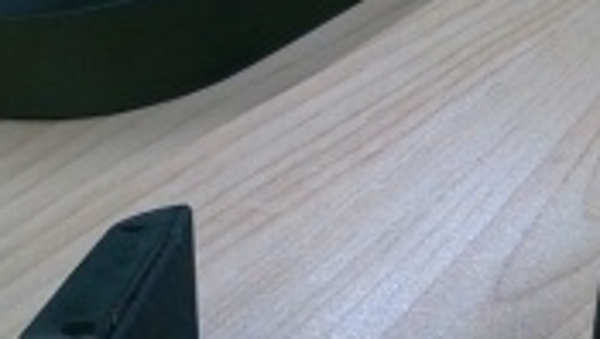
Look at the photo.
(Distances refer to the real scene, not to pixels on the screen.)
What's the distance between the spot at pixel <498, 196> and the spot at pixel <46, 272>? About 10.0 centimetres
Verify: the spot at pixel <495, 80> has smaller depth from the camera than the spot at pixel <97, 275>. No
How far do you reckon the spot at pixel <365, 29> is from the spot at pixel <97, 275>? About 14.2 centimetres
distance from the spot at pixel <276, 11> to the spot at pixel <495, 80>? About 6.0 centimetres
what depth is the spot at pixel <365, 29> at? About 21.0 centimetres
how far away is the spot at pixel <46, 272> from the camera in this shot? About 16.0 centimetres
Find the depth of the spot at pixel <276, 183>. About 17.4 centimetres
